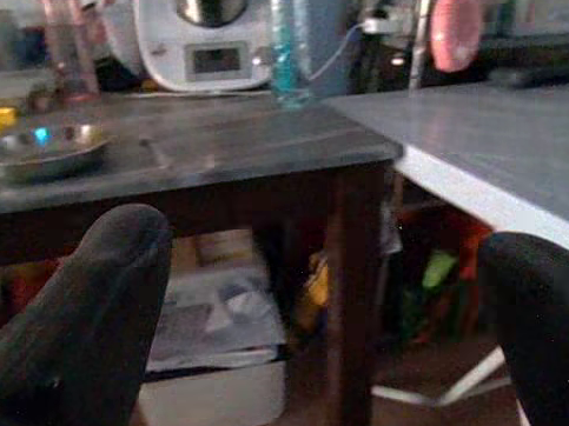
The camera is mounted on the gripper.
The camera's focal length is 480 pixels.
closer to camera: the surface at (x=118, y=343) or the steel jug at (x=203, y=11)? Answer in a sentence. It's the surface at (x=118, y=343).
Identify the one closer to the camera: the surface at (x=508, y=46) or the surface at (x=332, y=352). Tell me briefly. the surface at (x=332, y=352)
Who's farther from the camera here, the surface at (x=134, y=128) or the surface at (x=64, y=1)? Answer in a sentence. The farther one is the surface at (x=64, y=1).
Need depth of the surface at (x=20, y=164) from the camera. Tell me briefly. 53 centimeters or so.
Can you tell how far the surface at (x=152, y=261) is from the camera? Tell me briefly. Approximately 9 centimeters.
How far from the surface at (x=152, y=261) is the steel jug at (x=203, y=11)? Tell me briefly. ~94 centimeters
